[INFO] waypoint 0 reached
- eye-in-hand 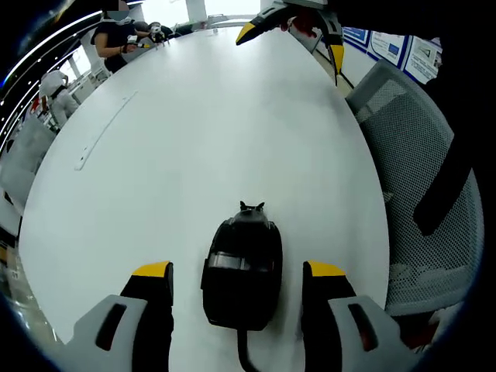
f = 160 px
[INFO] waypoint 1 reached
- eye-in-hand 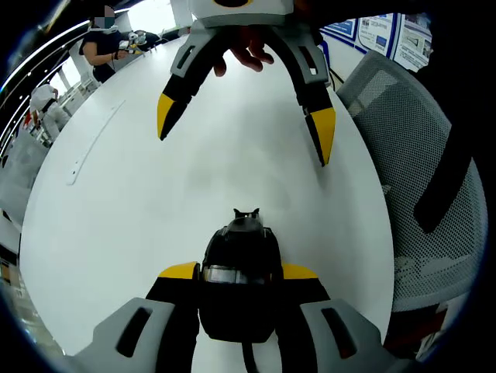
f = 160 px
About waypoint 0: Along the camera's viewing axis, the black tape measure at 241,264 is 8.0 cm out.
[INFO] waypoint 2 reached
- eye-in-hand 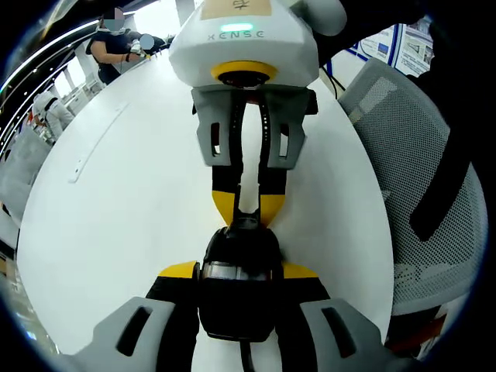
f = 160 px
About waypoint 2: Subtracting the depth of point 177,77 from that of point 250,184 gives -22.2 cm.
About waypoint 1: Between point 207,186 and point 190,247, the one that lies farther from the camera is point 207,186.
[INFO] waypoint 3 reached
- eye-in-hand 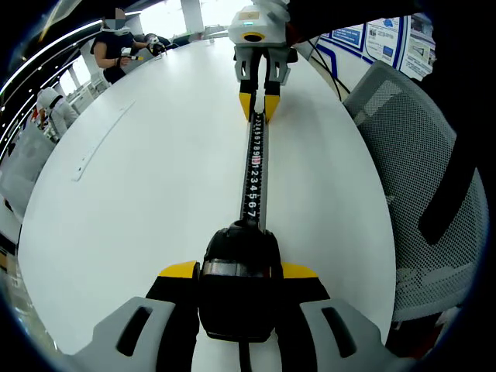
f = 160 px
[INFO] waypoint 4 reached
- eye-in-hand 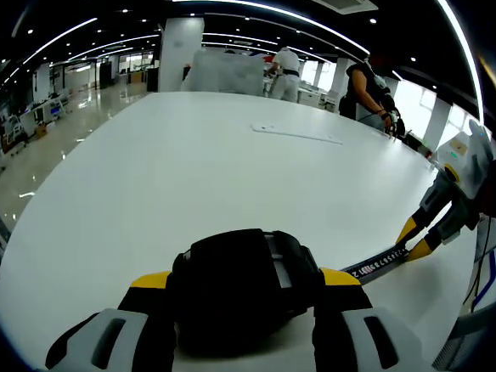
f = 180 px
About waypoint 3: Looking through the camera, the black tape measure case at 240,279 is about 7.2 cm away.
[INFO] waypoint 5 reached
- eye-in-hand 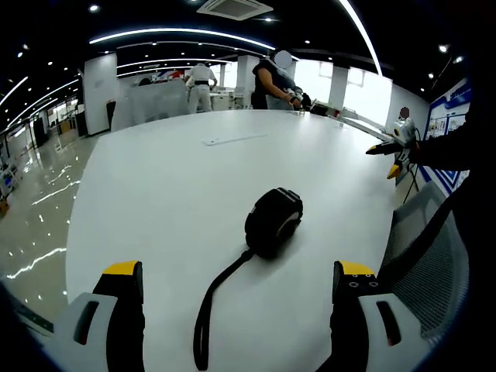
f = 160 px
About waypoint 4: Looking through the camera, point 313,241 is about 19.3 cm away.
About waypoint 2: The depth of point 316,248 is 15.8 cm.
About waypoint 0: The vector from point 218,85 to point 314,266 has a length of 38.7 cm.
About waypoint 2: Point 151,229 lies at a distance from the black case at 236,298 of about 15.3 cm.
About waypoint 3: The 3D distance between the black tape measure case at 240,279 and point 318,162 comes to 19.4 cm.
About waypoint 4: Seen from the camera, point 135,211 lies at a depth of 18.7 cm.
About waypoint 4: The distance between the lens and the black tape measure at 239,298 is 6.2 cm.
